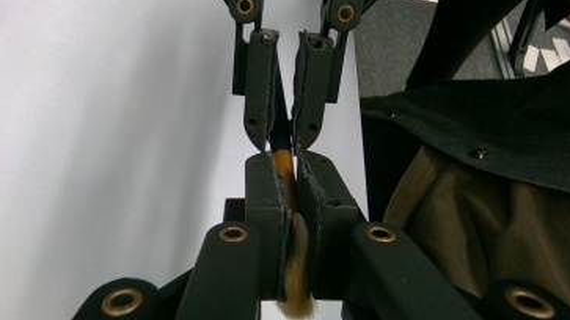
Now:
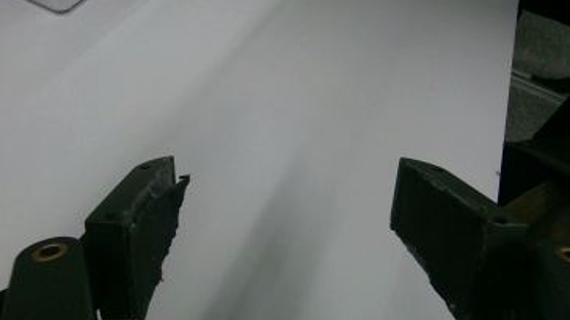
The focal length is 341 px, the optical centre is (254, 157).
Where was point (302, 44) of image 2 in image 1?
[143, 155]
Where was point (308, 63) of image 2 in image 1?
[156, 179]
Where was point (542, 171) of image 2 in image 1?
[416, 143]
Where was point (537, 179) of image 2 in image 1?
[414, 152]
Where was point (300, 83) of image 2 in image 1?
[155, 212]
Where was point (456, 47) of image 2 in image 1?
hidden
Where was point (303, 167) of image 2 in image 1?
out of view
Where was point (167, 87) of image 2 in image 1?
[3, 288]
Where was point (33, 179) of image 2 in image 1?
out of view
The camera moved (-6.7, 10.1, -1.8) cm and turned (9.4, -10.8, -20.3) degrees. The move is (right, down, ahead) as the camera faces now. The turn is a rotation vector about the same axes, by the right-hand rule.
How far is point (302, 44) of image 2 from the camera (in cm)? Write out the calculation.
In image 1: (143, 155)
Lens distortion: small
Corrected for the turn = (143, 155) rotated by (-9.4, 10.8, 20.3) degrees = (207, 183)
Parallax in y = 183 − 44 = 139 px
Pixels from centre = 183 − 157 = 26 px
Depth = (focal length × move down − pixels from centre × move ahead) / parallax = (341 × 10.1 − 26 × (-1.8)) / 139 = (3444.1 − (-46.8)) / 139 = 3490.9 / 139 = 25.1 cm
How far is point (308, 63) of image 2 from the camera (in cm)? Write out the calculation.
In image 1: (156, 179)
Lens distortion: small
Corrected for the turn = (156, 179) rotated by (-9.4, 10.8, 20.3) degrees = (209, 209)
Parallax in y = 209 − 63 = 146 px
Pixels from centre = 209 − 157 = 52 px
Depth = (focal length × move down − pixels from centre × move ahead) / parallax = (341 × 10.1 − 52 × (-1.8)) / 146 = (3444.1 − (-93.6)) / 146 = 3537.7 / 146 = 24.2 cm
